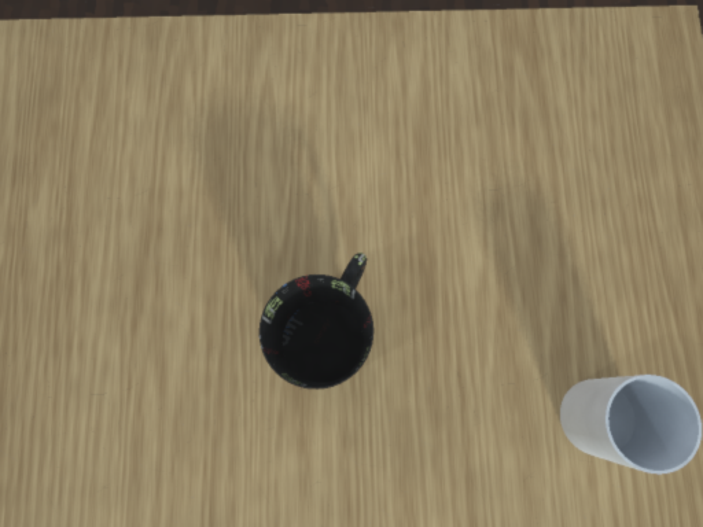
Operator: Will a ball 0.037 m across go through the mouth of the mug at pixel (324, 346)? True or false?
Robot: true
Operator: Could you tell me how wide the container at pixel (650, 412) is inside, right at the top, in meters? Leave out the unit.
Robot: 0.061
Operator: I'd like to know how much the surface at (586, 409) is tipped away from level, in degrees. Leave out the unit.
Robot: 89
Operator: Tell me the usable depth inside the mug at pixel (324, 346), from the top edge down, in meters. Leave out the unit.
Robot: 0.091
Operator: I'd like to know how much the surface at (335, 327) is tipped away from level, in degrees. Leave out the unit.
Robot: 0
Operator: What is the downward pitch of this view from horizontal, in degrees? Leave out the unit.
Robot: 78
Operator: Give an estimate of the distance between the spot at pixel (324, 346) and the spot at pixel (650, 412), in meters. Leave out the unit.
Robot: 0.262
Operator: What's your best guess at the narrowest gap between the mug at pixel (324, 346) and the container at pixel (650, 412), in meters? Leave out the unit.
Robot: 0.164
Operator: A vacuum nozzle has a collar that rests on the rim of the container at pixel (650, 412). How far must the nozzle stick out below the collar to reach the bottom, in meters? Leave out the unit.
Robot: 0.086
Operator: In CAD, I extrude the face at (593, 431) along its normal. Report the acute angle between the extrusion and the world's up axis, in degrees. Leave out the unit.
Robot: 89
